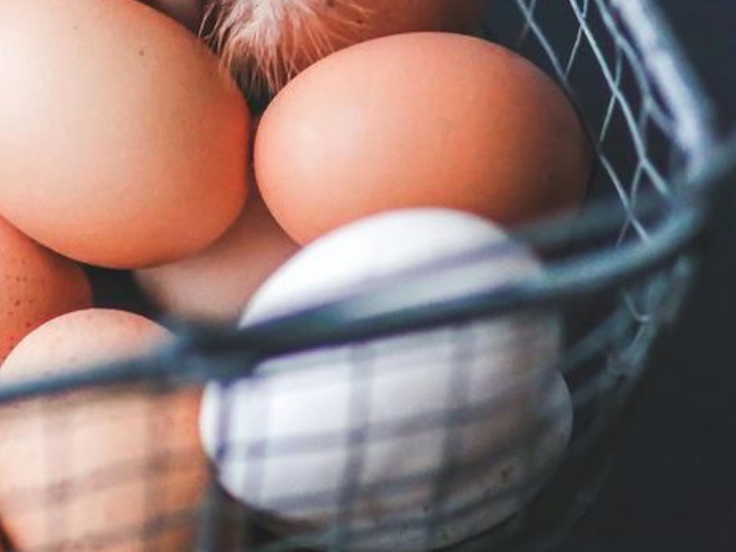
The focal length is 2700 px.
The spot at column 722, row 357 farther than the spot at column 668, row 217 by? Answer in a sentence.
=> The front-to-back separation from the spot at column 668, row 217 back to the spot at column 722, row 357 is 6.1 inches.
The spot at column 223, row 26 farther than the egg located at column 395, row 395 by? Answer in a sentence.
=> The front-to-back separation from the egg located at column 395, row 395 back to the spot at column 223, row 26 is 2.8 inches.
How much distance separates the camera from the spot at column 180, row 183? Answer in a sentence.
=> From where the picture was taken, the spot at column 180, row 183 is about 18.3 inches away.
